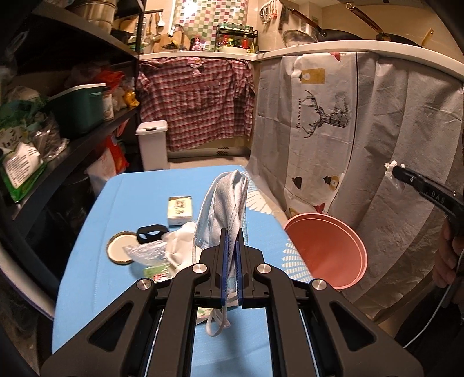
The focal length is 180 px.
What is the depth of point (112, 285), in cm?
21.9
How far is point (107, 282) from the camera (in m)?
0.22
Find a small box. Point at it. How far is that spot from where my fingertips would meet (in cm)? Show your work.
Where the fingertips would meet: at (232, 235), depth ≈ 13.1 cm
Small box: at (179, 206), depth ≈ 37.8 cm
Ahead = object depth - fingertip depth = 37.8 - 13.1 = 24.7 cm
Right of the fingertips ≈ -11.5 cm
Down from the fingertips ≈ 0.3 cm
Straight-line distance = sqrt(ahead^2 + right^2 + down^2) = sqrt(24.7^2 + (-11.5)^2 + 0.3^2) = 27.2 cm
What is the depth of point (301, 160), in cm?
69.9
